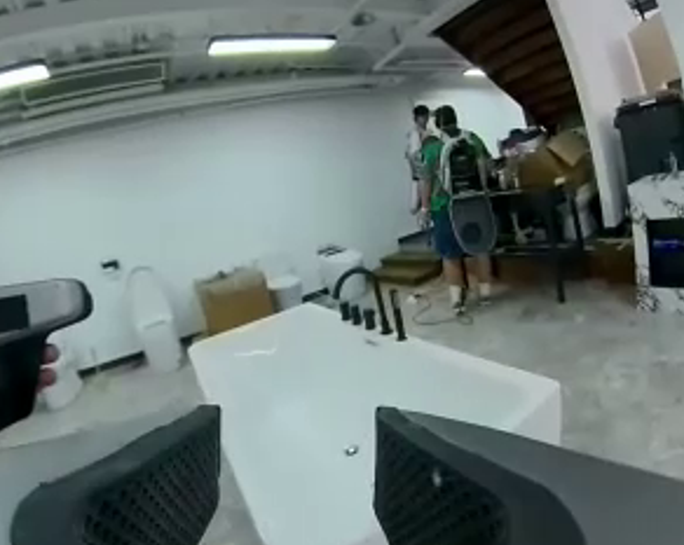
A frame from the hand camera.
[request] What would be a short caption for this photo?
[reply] White bathtub in a cluttered showroom
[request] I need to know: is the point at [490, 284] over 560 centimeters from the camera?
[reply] No.
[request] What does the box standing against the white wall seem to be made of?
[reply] It seems to be made of brown cardboard.
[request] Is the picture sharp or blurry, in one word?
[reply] Blurry
